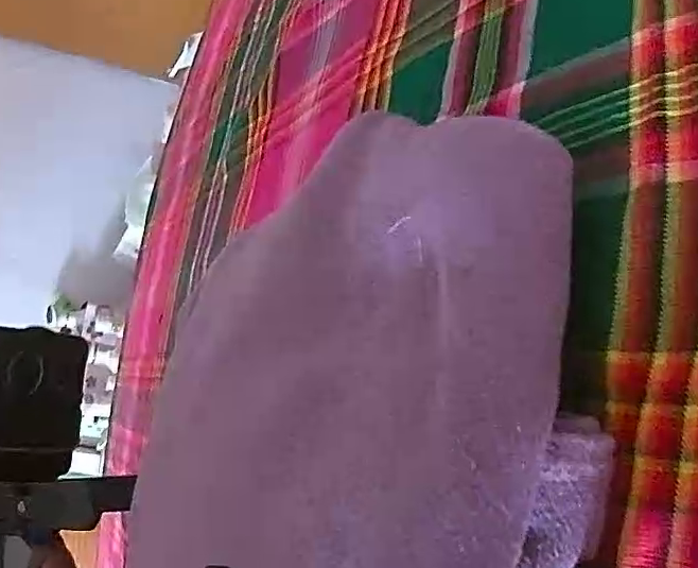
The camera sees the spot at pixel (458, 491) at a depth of 10.9 cm.
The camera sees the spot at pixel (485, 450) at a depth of 10.9 cm.
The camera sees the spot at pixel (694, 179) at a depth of 10.9 cm.
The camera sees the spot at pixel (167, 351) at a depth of 42.8 cm.
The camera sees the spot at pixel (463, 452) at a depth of 11.1 cm.
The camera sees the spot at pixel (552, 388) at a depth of 11.0 cm.
